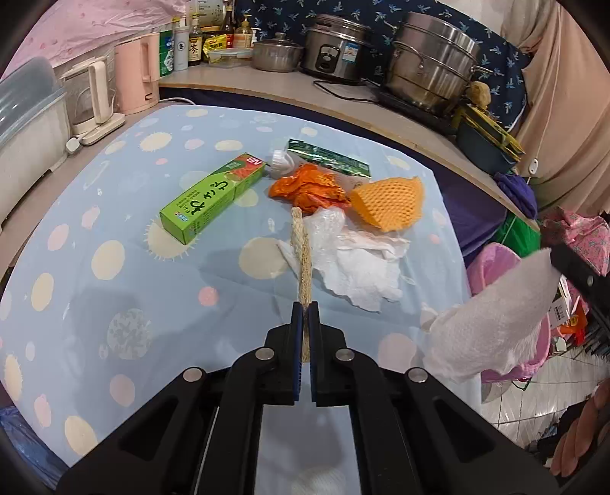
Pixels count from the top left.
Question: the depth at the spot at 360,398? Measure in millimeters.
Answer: 56 mm.

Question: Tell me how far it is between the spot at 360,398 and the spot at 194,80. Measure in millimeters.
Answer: 798 mm.

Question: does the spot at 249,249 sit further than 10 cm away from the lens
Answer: Yes.

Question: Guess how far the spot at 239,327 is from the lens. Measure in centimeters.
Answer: 19.4 cm.

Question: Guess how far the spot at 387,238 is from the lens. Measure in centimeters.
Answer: 27.6 cm.

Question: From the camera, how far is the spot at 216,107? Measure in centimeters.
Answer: 44.4 cm.

